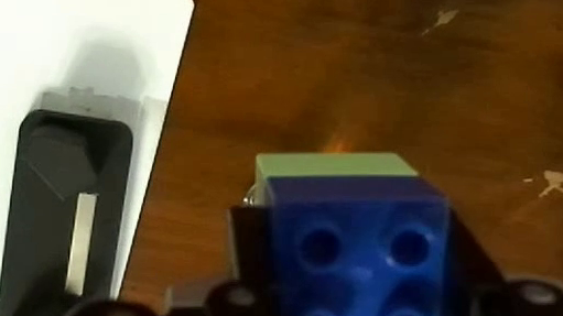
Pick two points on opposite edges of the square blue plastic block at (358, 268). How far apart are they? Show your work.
Actual span ~ 3.1 cm
Opposite edges: (273, 269), (446, 267)
Span in pixels = sqrt((446 - 273)**2 + (269 - 267)**2) = 173 px
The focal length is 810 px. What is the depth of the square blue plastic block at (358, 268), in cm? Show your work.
Depth = focal length * actual span / span in pixels = 810 * 3.1 / 173 = 14.5 cm
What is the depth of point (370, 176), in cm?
16.4
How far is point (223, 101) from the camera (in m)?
0.45
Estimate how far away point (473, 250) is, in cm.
14.5
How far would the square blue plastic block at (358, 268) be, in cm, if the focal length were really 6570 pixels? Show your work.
Depth = focal length * actual span / span in pixels = 6570 * 3.1 / 173 = 117.7 cm
